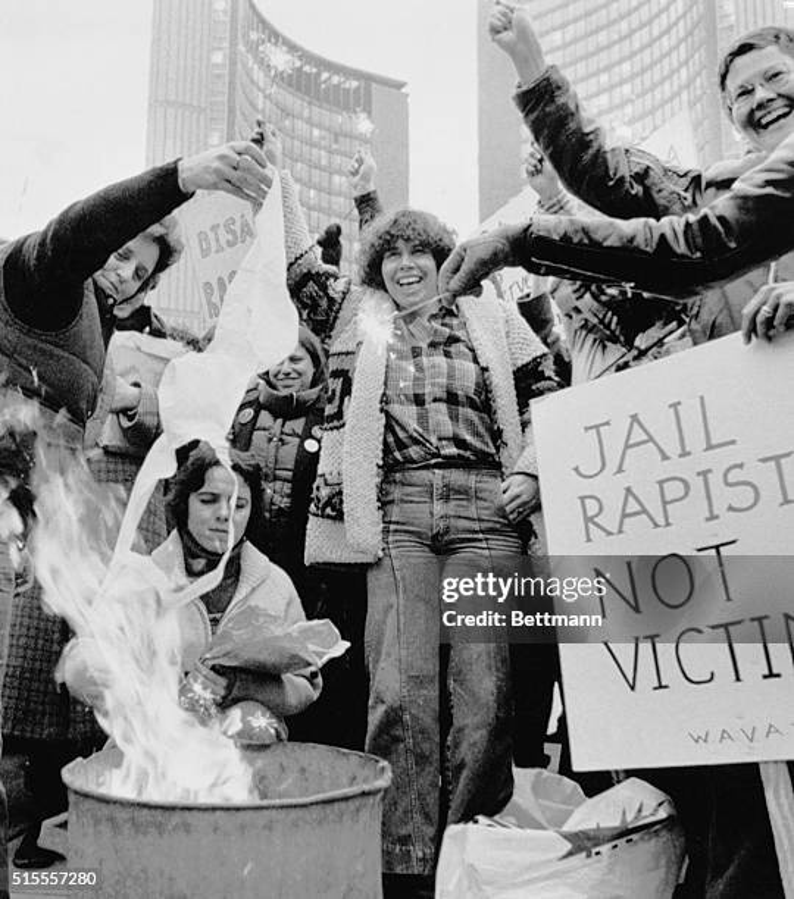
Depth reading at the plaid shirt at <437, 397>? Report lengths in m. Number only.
3.61
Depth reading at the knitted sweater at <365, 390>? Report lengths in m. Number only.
3.63
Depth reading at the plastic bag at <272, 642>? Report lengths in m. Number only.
3.25
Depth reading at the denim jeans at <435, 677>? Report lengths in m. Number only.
3.45
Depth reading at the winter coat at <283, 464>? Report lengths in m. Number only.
4.09
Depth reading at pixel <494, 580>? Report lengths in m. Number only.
3.51
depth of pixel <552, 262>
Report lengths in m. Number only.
3.00
